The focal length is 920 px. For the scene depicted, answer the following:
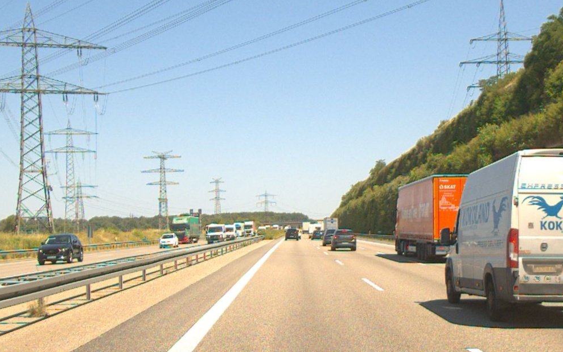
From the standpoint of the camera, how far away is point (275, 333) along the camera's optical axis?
13639 millimetres

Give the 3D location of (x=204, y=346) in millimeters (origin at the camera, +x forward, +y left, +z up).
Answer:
(12123, 1024, -2147)

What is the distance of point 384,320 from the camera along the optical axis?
1568 cm

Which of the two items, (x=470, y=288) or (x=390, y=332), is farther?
(x=470, y=288)

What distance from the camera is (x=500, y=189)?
15.6 metres

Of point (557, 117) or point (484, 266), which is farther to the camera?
point (557, 117)

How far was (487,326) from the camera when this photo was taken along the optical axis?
1474 cm

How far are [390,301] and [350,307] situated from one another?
1954mm

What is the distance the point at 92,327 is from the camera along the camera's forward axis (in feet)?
47.4

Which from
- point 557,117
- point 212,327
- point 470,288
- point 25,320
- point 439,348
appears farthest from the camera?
point 557,117

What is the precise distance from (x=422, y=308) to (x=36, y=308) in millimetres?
7443

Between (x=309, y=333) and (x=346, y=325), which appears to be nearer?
(x=309, y=333)

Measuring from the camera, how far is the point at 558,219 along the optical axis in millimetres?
13217

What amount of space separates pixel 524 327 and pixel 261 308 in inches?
224

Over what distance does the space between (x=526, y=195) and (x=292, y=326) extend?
4.19 metres

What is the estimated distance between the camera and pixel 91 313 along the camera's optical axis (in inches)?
678

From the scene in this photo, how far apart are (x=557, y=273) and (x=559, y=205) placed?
946mm

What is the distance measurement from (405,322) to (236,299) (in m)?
5.82

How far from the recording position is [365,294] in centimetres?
2204

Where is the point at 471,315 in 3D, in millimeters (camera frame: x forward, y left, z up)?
(16659, -3477, -2439)

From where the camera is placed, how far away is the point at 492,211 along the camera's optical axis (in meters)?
16.0

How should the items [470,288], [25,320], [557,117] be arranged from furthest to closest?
1. [557,117]
2. [470,288]
3. [25,320]

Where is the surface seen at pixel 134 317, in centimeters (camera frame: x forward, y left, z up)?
(1613, 258, -237)
